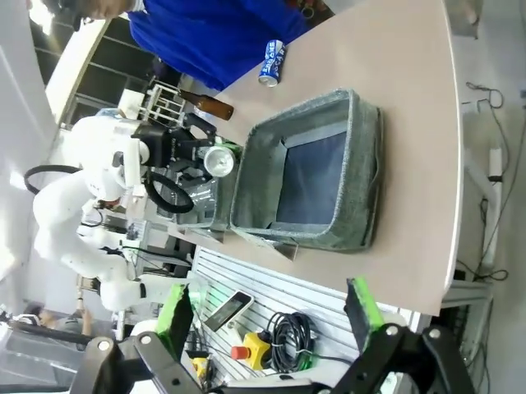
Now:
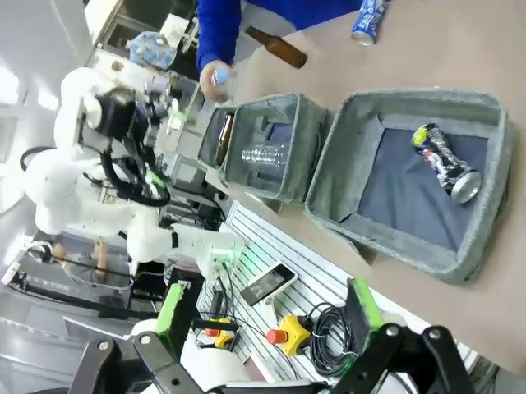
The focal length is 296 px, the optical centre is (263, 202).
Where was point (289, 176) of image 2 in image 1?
[220, 203]
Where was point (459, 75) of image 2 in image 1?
[338, 88]
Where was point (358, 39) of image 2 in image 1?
[266, 83]
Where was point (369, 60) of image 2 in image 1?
[276, 97]
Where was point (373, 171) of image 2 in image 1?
[283, 184]
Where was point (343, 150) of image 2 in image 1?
[257, 173]
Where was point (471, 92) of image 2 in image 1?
[328, 94]
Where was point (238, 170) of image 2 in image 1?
[188, 214]
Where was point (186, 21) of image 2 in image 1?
[142, 95]
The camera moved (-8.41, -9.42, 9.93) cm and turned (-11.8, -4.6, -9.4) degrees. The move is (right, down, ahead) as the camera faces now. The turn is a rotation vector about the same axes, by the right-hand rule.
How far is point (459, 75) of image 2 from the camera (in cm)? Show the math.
Match in image 1: (338, 88)
Lens distortion: too large to triangulate
Depth ≈ 36.9 cm
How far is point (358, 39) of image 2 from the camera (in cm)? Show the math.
Match in image 1: (266, 83)
Lens distortion: too large to triangulate
Depth ≈ 56.7 cm
